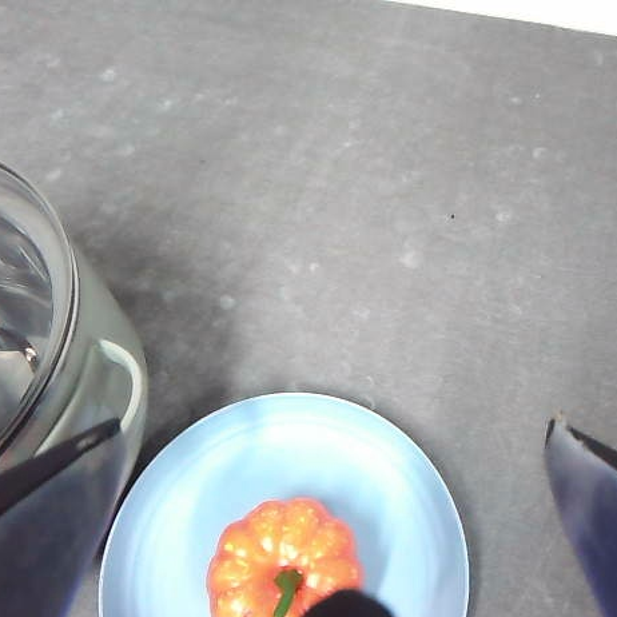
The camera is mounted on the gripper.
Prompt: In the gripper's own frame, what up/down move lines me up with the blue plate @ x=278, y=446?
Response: Down by 14.4 cm

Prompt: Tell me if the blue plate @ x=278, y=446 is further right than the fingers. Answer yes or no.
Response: No

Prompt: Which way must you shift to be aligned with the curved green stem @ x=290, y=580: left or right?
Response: Left

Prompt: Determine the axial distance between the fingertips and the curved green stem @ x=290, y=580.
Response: 11.1 cm

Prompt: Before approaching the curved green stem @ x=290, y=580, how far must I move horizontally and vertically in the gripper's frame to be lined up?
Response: Left by 2.3 cm; down by 15.1 cm

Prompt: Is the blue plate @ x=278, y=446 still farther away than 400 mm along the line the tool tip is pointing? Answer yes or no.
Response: No

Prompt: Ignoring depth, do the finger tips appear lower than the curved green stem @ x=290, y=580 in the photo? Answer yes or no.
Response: No

